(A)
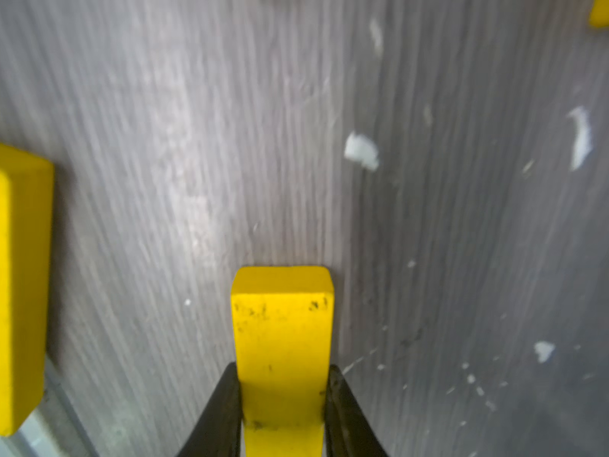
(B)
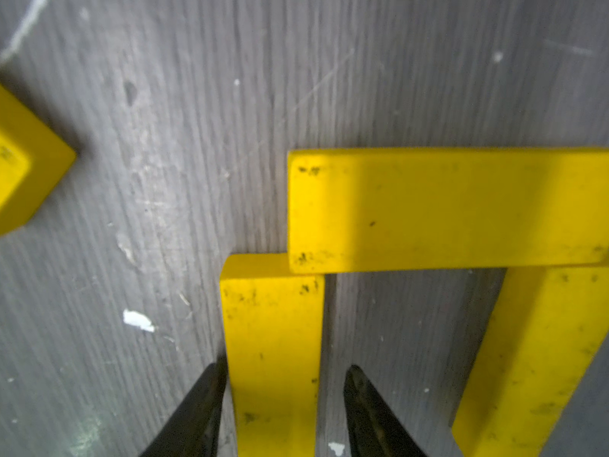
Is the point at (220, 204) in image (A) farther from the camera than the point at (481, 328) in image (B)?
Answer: no
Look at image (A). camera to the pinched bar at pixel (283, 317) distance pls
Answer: about 72 millimeters
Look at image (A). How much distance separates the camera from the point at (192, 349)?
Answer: about 92 millimeters
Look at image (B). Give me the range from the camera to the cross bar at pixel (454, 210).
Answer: about 65 millimeters
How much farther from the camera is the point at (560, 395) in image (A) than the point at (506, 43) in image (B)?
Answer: 39 millimeters
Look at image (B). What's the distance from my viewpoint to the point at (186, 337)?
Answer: about 90 millimeters
